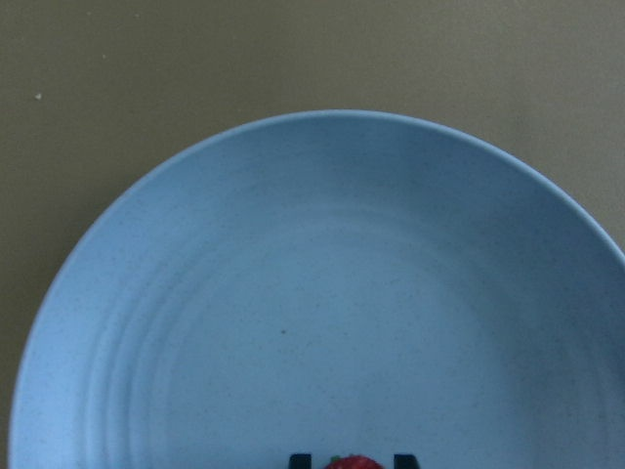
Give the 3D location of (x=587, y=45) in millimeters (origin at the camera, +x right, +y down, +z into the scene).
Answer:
(113, -77, 185)

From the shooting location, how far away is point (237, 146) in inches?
6.52

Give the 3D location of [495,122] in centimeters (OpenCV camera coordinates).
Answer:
(7.4, -4.5, 18.4)

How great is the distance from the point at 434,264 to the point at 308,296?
0.050 meters

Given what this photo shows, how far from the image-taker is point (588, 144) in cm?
18.0

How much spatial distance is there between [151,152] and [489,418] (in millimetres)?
173

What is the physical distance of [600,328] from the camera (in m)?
0.153

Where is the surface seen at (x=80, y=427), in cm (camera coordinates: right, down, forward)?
(-8.4, 7.0, 16.2)

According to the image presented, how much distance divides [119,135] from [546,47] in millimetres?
186

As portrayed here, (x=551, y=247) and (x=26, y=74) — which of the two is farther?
(x=26, y=74)

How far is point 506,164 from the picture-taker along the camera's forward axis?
157mm

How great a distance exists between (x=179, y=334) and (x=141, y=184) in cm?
6.0

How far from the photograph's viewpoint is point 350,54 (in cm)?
19.4

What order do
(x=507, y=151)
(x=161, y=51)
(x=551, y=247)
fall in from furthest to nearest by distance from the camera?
(x=161, y=51) > (x=507, y=151) > (x=551, y=247)

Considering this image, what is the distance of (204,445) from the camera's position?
17.2 centimetres

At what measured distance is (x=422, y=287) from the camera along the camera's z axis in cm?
17.4

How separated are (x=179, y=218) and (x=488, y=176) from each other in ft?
0.374

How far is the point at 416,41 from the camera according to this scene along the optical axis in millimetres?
192

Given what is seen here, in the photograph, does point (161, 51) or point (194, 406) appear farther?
point (161, 51)

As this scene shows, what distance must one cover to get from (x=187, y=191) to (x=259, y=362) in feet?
0.233

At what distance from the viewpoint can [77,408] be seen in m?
0.162

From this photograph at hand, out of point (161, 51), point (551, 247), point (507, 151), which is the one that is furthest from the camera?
point (161, 51)

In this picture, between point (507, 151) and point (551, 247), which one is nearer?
point (551, 247)
